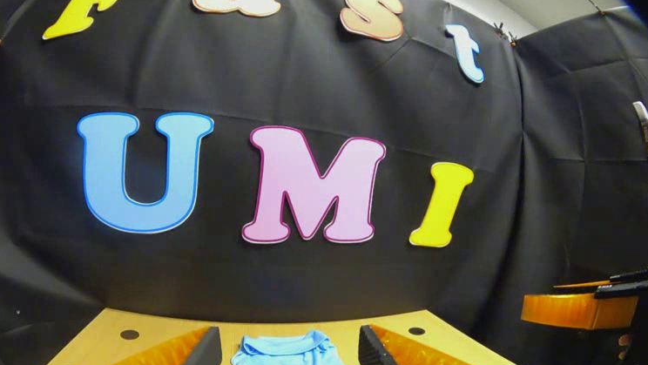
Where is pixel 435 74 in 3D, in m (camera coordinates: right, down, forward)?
(0.366, -0.397, 0.787)

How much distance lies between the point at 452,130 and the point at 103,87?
3.267 ft

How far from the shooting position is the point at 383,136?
0.733 metres

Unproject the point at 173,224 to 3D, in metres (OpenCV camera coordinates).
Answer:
(-0.348, 0.106, 0.572)

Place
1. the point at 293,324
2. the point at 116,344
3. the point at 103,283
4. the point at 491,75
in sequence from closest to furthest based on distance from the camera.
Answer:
the point at 116,344
the point at 103,283
the point at 293,324
the point at 491,75

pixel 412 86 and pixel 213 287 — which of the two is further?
pixel 412 86

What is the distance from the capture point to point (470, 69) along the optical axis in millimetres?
833

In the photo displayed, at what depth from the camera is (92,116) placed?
485mm

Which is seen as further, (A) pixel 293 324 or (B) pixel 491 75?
(B) pixel 491 75

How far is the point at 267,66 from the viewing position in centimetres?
63.0

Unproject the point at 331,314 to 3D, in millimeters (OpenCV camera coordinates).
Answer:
(32, 440, 737)

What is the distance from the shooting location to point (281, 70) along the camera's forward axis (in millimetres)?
641

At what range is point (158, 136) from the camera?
549 mm

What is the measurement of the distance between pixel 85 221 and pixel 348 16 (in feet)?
3.168

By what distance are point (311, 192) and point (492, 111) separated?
2.525 feet

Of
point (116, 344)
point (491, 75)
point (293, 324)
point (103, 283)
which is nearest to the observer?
point (116, 344)

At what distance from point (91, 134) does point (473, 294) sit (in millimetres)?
1358

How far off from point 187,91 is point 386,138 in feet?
1.713

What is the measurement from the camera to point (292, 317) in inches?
27.63

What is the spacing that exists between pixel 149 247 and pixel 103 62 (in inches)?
22.50

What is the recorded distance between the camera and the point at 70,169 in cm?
47.2

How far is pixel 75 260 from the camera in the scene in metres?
0.483
